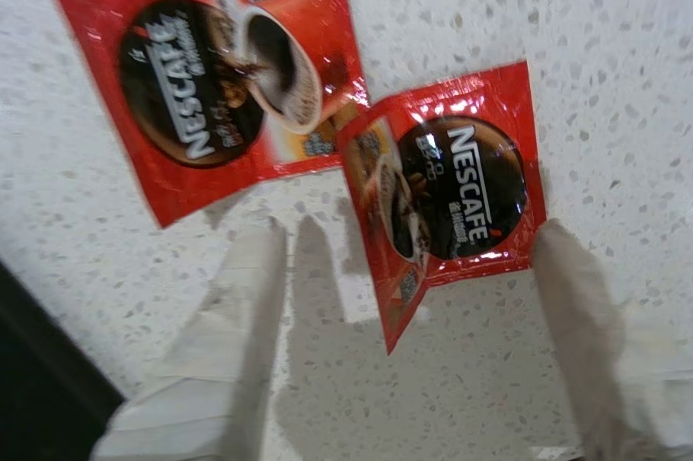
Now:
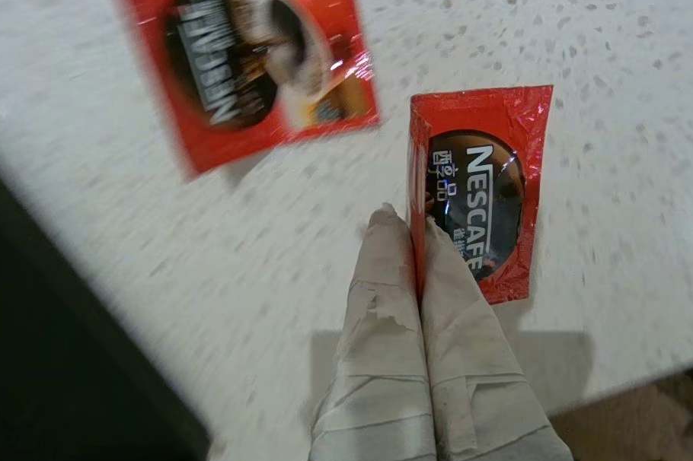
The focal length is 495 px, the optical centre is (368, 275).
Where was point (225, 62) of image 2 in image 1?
[202, 89]
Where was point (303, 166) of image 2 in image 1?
[294, 201]
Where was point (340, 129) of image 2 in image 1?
[334, 161]
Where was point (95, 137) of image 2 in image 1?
[56, 168]
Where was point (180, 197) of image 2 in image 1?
[155, 236]
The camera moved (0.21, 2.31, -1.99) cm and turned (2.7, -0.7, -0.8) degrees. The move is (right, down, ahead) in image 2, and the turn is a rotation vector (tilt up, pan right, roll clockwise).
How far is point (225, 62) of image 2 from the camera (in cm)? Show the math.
In image 1: (202, 89)
Lens distortion: small
Corrected for the turn = (202, 89) rotated by (-2.7, 0.7, 0.8) degrees = (214, 114)
Shift in y = 114 - 62 = 52 px
Pixels from centre = 114 - 275 = -161 px
Depth = (focal length * move down - pixels from centre * move ahead) / shift = (495 * 2.31 - (-161) * (-1.99)) / 52 = (1143.45 - 320.39) / 52 = 823.06 / 52 = 15.8 cm
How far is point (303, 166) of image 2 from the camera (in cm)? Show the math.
In image 1: (294, 201)
Lens distortion: small
Corrected for the turn = (294, 201) rotated by (-2.7, 0.7, 0.8) degrees = (301, 224)
Shift in y = 224 - 166 = 58 px
Pixels from centre = 224 - 275 = -51 px
Depth = (focal length * move down - pixels from centre * move ahead) / shift = (495 * 2.31 - (-51) * (-1.99)) / 58 = (1143.45 - 101.49) / 58 = 1041.96 / 58 = 18.0 cm
